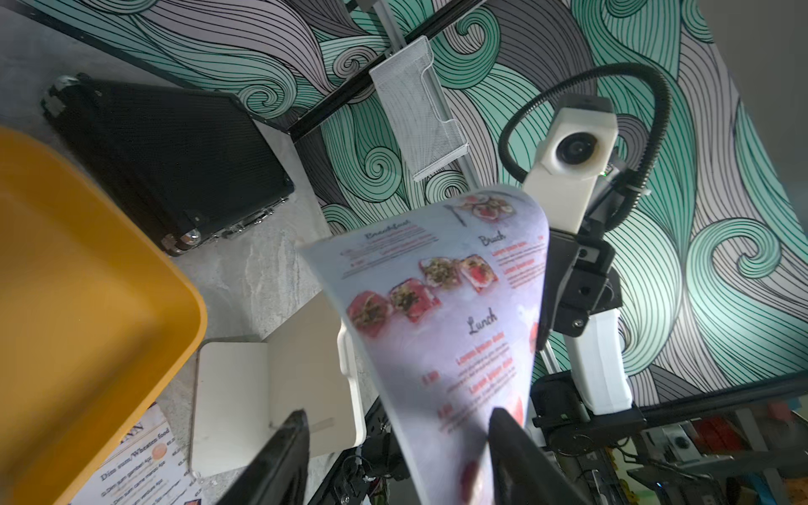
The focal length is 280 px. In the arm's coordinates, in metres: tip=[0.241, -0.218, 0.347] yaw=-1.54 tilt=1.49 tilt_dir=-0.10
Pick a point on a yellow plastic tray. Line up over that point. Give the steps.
Yellow plastic tray: pixel (105, 316)
Spot straight below the gripper: (399, 417)
Error right in the picture ≈ -0.064 m
Error up in the picture ≈ 0.163 m
Picture right, in the arm's axes = (cos(yaw), sin(yaw)) = (cos(-1.54), sin(-1.54)) = (0.031, -1.000)
Picture up, in the arm's axes = (-sin(yaw), cos(yaw)) = (1.000, 0.031)
Move = error right · picture right + error up · picture up = -0.064 · (0.031, -1.000) + 0.163 · (1.000, 0.031) = (0.161, 0.069) m
Target = tip + move = (0.241, -0.218) + (0.161, 0.069) = (0.402, -0.149) m
Length of the move = √(0.161² + 0.069²) = 0.175 m
Already lined up (within 0.02 m)? 0.175 ≥ 0.02, so no
